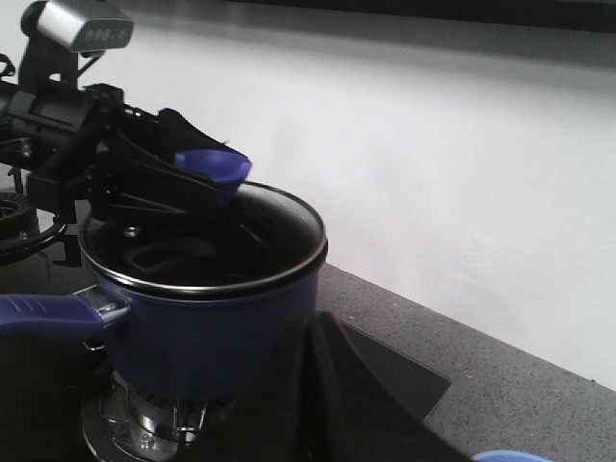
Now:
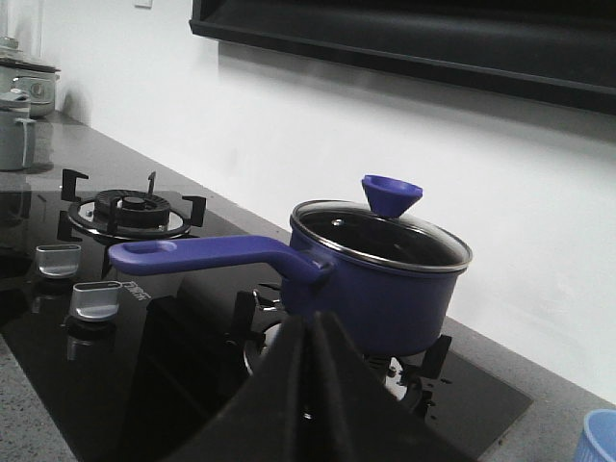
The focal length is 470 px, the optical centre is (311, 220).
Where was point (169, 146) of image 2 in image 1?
hidden
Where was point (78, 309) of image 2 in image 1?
out of view
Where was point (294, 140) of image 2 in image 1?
[179, 97]
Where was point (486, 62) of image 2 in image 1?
out of view
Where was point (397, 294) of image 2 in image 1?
[220, 329]
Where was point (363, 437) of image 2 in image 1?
on the gripper
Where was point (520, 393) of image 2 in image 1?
[435, 374]
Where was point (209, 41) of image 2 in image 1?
out of view
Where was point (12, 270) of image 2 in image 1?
out of view
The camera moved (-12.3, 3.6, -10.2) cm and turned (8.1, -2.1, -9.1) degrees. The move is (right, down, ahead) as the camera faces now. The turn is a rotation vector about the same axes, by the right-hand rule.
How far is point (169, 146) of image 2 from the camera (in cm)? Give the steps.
Same point in image 1: hidden, so can't triangulate
Depth by eye: about 116.0 cm
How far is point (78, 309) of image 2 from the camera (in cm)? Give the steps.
Same point in image 1: out of view, so can't triangulate
Depth by eye: about 43.7 cm
